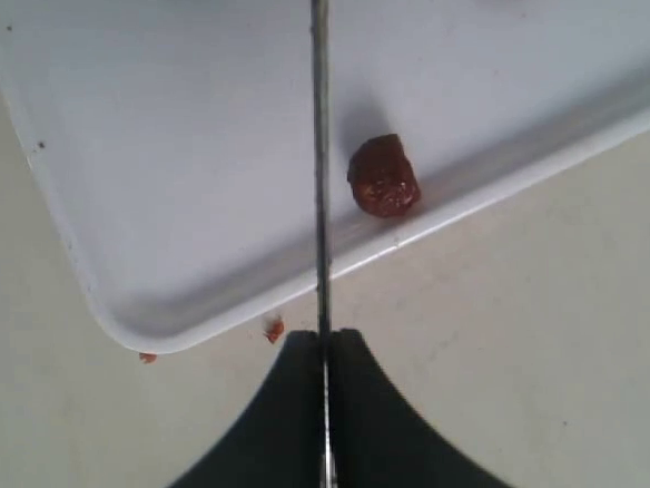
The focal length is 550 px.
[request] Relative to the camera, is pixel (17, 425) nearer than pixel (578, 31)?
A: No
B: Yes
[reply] A
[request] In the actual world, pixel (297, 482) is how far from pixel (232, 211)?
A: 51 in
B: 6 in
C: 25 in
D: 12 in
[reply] B
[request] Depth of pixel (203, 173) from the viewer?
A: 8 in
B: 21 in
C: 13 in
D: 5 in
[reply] A
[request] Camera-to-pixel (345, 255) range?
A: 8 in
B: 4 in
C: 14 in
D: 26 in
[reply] A
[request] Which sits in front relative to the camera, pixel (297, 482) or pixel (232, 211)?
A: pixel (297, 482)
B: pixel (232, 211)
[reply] A
